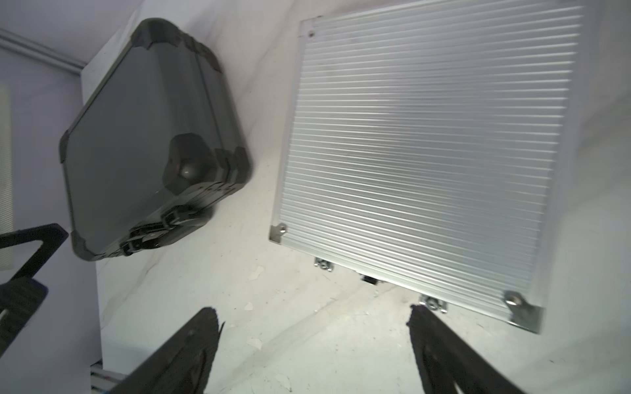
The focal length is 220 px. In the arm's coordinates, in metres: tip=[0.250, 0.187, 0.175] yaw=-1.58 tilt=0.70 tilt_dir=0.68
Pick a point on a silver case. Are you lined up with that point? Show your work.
Silver case: pixel (427, 154)
Spot straight below the gripper: (370, 265)
Error right in the picture ≈ 0.044 m
Error up in the picture ≈ 0.083 m
Picture right, in the arm's axes = (cos(yaw), sin(yaw)) = (cos(-1.58), sin(-1.58)) = (-0.009, -1.000)
Picture up, in the arm's axes = (-sin(yaw), cos(yaw)) = (1.000, -0.009)
Move = error right × picture right + error up × picture up = 0.044 × (-0.009, -1.000) + 0.083 × (1.000, -0.009) = (0.083, -0.045) m
Goal = tip + move = (0.250, 0.187) + (0.083, -0.045) = (0.333, 0.142) m
Length of the move = √(0.083² + (-0.045)²) = 0.094 m
Lined up (within 0.02 m)? 0.094 ≥ 0.02, so no
